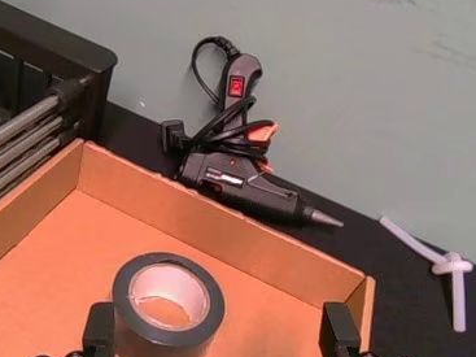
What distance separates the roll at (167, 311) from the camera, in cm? approximately 28.8 centimeters
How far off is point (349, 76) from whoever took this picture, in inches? approximately 14.4 inches
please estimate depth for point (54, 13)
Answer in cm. approximately 41.6 centimeters
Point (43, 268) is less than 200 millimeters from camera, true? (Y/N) N
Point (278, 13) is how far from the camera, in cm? approximately 35.8 centimeters
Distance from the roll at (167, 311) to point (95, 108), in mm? approximately 131 millimeters
